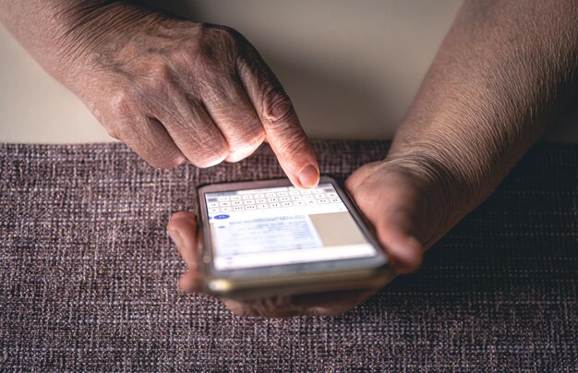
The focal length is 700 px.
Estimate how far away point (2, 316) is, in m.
0.344
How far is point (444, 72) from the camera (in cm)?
37.2
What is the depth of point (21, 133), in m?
0.363
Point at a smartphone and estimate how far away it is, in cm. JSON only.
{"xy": [285, 239], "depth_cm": 28.4}
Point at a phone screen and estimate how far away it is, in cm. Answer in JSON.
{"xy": [282, 227], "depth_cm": 29.5}
